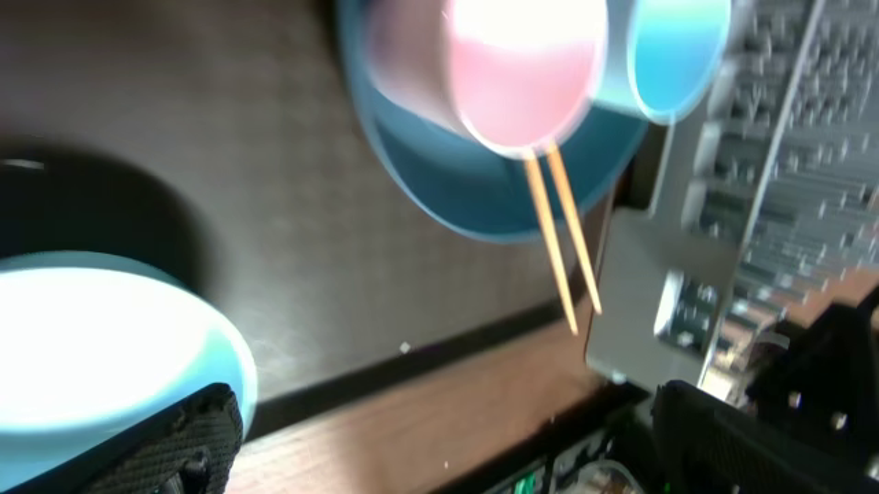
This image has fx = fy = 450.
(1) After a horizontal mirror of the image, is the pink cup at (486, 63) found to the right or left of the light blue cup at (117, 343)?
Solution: left
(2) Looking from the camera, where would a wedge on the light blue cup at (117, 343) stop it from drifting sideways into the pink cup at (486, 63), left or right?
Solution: right
